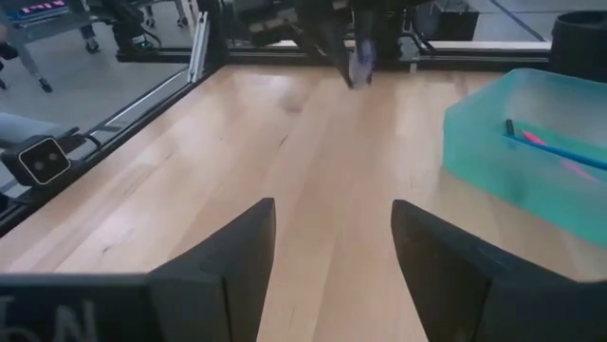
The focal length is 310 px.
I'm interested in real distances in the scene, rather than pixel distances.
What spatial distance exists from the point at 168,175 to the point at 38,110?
10.101 ft

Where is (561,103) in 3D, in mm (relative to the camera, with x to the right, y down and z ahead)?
(314, -81, 371)

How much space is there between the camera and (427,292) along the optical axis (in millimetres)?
84

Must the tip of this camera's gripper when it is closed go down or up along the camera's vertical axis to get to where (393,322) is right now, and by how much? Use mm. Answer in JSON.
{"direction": "down", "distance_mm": 89}

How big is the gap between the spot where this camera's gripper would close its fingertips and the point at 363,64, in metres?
0.180

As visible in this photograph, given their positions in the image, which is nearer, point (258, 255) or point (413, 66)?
point (258, 255)

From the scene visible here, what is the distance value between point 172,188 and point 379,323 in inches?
10.30

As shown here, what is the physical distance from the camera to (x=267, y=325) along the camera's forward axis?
221 millimetres

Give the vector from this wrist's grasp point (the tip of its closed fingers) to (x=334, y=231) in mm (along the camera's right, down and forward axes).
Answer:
(18, 38, 180)

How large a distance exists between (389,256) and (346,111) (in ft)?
0.901

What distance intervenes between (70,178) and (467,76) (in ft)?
2.100

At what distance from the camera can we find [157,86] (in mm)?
2893

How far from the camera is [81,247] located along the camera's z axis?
291 mm

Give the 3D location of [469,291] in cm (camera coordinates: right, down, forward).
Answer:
(3.6, 2.6, 6.7)

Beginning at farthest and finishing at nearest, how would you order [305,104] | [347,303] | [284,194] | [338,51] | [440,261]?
[305,104] → [284,194] → [338,51] → [347,303] → [440,261]

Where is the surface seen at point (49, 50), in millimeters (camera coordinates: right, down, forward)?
(-3370, -1585, 4067)

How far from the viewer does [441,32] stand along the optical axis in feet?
6.728

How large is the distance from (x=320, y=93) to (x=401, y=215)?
18.36 inches

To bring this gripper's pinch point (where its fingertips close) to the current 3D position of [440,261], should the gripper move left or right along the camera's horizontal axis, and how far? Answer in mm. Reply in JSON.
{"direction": "right", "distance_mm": 24}

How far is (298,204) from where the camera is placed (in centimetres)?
32.0

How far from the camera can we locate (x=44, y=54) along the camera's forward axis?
3.946 metres

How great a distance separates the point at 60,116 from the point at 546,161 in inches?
123.79

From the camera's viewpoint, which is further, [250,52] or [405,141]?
[250,52]

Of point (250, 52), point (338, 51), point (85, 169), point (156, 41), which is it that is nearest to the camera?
point (338, 51)

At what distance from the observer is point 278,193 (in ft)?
1.107

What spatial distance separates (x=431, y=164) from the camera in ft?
1.181

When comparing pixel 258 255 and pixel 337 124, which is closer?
pixel 258 255
